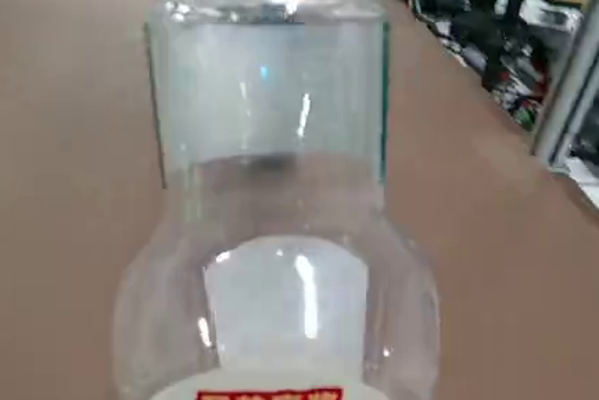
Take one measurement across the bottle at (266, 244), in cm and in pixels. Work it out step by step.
True span ≈ 5.9 cm
Edge pixels: (147, 244), (409, 244)
Apparent span = 409 − 147 = 262 px
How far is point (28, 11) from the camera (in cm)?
89.9
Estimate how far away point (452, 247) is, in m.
0.54
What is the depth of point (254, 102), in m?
0.11
